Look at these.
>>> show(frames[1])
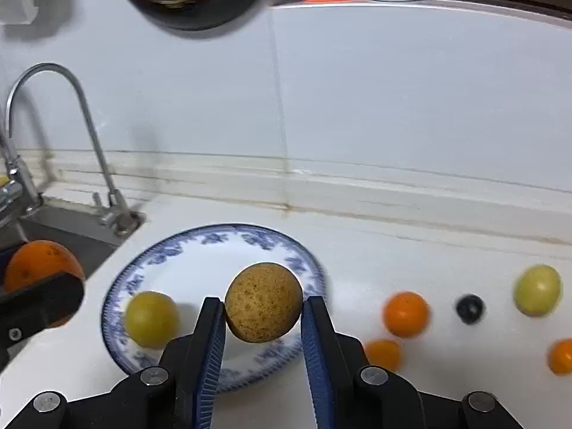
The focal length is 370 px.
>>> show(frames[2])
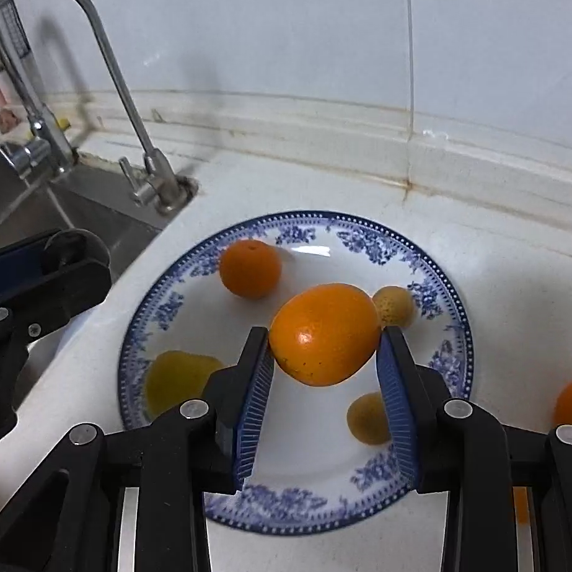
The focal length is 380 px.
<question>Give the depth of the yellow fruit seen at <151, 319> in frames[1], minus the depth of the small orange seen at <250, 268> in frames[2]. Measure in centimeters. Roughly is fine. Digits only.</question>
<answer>4</answer>
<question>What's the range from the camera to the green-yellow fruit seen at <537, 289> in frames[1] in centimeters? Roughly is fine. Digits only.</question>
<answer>25</answer>
